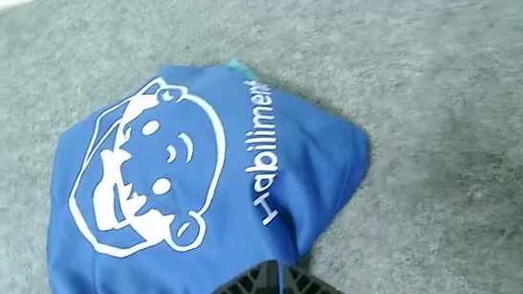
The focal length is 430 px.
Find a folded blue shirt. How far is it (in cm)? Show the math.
Position in the image: (191, 207)
Edge pixels: (49, 273), (324, 110)
Size in pixels = sqrt((324 - 49)^2 + (273 - 110)^2) = 320 px
True size ≈ 22.6 cm
Distance = focal length * true size / size in pixels = 430 * 22.6 / 320 = 30.4 cm
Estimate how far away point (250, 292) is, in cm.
12.2
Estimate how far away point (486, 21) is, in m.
0.327
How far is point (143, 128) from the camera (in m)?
0.304
